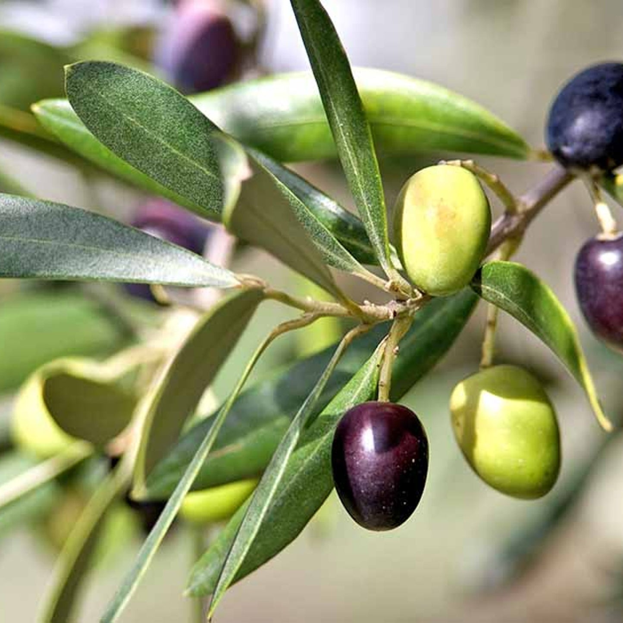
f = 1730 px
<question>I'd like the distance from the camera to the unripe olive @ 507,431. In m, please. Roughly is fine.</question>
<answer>0.29</answer>
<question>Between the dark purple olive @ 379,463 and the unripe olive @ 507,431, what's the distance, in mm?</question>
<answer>36</answer>
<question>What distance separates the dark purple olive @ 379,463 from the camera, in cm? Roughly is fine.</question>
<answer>26</answer>
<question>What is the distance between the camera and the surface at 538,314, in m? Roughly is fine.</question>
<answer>0.28</answer>
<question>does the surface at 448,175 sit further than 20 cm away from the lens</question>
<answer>yes</answer>
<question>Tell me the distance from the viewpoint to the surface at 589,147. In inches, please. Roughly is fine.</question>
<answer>12</answer>
